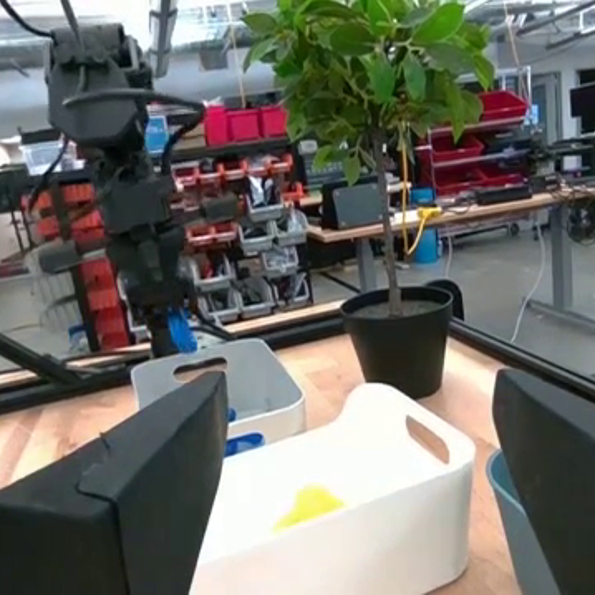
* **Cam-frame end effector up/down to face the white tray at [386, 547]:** down
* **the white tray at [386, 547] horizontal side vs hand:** right
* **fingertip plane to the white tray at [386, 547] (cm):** 13.0
